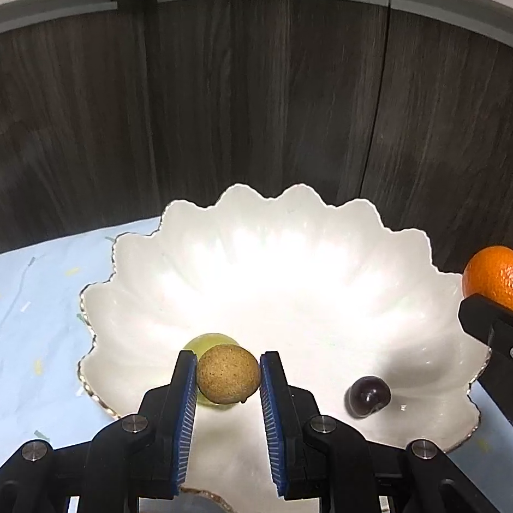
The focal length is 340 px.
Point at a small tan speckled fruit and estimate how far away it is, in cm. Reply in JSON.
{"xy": [227, 371], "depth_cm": 10.6}
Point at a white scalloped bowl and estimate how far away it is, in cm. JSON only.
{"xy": [303, 278], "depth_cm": 30.7}
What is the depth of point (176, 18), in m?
0.385
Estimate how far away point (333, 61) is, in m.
0.312
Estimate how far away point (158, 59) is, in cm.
45.4
